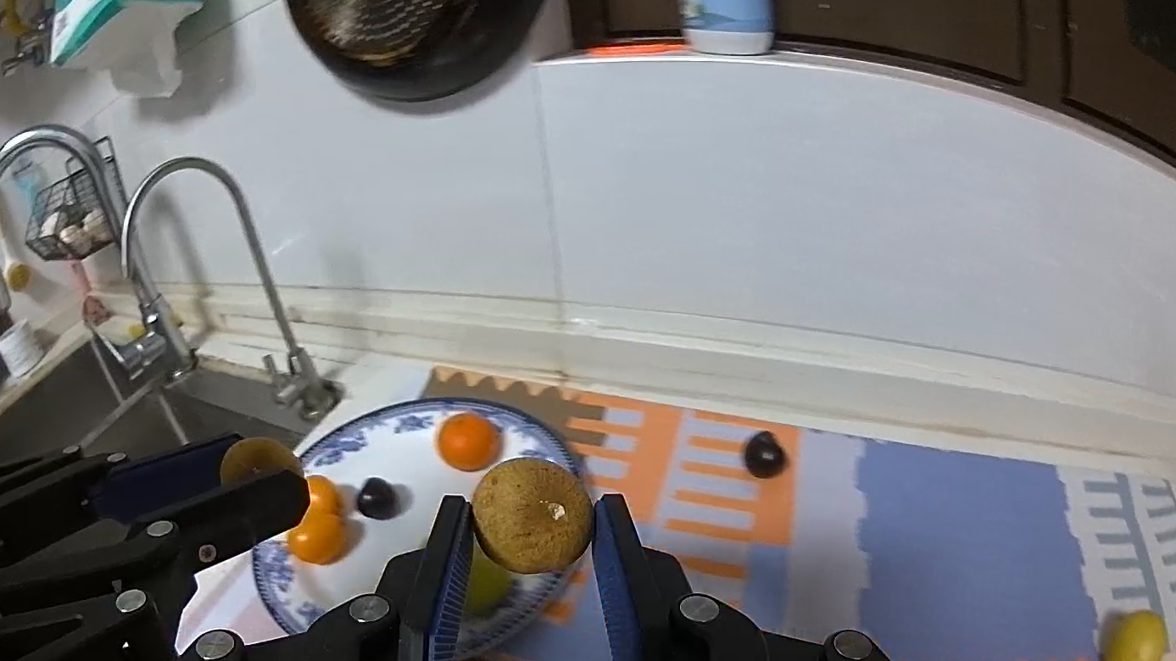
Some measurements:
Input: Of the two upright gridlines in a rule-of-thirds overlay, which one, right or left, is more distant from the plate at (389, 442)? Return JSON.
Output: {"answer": "right"}
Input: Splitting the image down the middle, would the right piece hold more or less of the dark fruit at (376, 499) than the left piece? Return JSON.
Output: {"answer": "less"}
